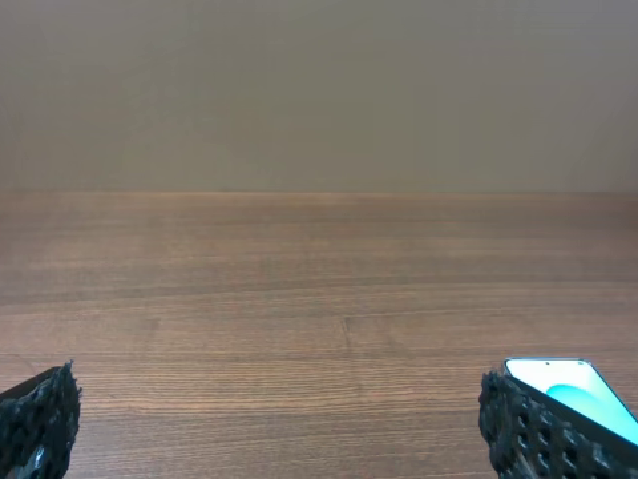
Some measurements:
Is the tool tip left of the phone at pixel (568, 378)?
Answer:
Yes.
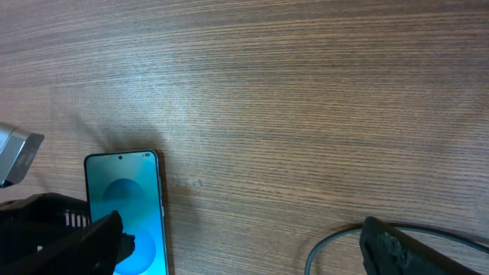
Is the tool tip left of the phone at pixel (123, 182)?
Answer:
No.
